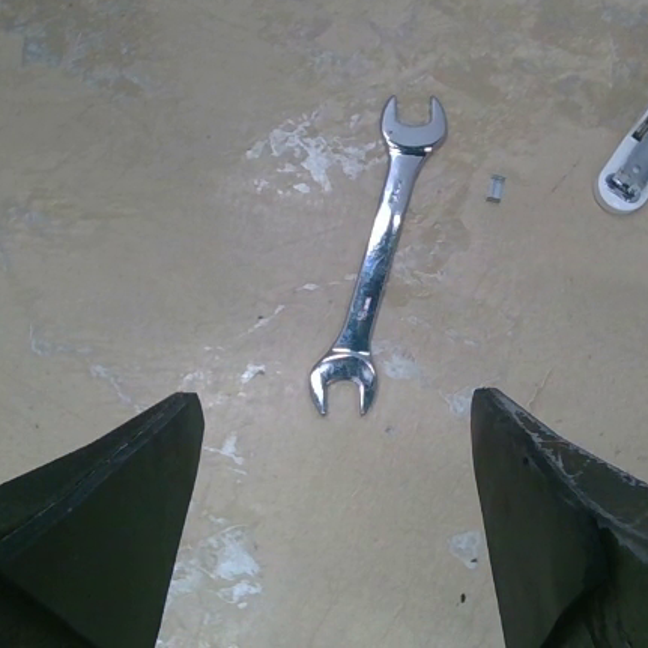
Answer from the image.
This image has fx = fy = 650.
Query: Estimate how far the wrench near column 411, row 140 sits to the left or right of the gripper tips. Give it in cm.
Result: 2.9 centimetres right.
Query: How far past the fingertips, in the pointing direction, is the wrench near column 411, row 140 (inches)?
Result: Approximately 8.2 inches.
